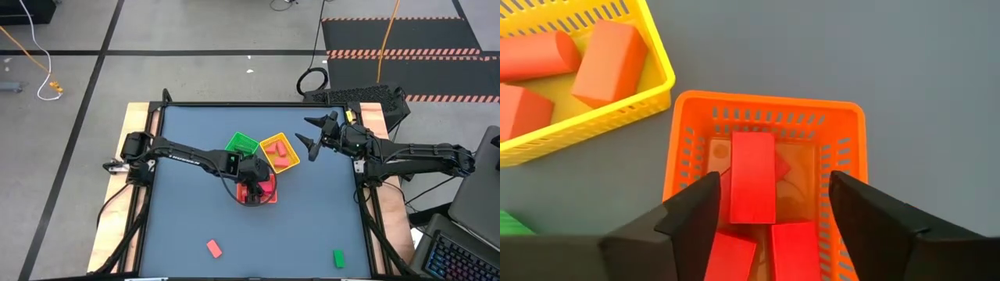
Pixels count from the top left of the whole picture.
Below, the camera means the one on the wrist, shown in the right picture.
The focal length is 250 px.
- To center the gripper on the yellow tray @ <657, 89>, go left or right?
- The answer is left.
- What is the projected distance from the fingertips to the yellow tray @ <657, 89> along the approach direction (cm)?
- 6.4cm ahead.
